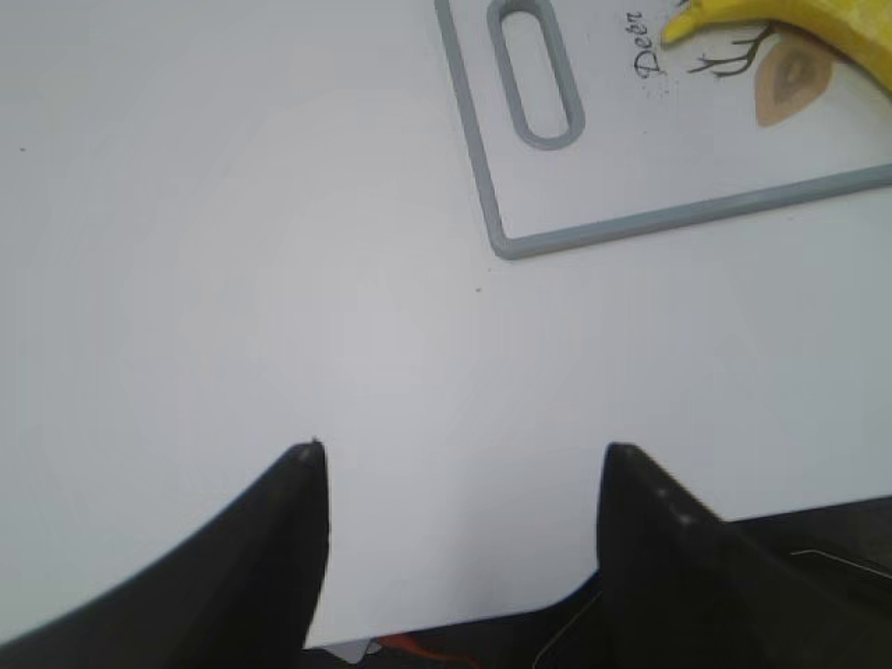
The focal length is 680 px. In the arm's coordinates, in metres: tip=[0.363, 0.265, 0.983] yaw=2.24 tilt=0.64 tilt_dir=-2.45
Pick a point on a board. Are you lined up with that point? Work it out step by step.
Board: at (627, 230)
Where the gripper would land, going straight down: (459, 508)
Gap right in the picture ≈ 0.088 m
Gap up in the picture ≈ 0.143 m
Picture right, in the arm's axes = (cos(yaw), sin(yaw)) = (cos(2.24), sin(2.24)) = (-0.620, 0.784)
Picture up, in the arm's axes = (-sin(yaw), cos(yaw)) = (-0.784, -0.620)
Move = gap right × picture right + gap up × picture up = 0.088 × (-0.620, 0.784) + 0.143 × (-0.784, -0.620) = (-0.167, -0.020) m
Target = tip + move = (0.363, 0.265) + (-0.167, -0.020) = (0.196, 0.245) m
Length of the move = √((-0.167)² + (-0.020)²) = 0.168 m
Lined up (within 0.02 m)? 0.168 ≥ 0.02, so no
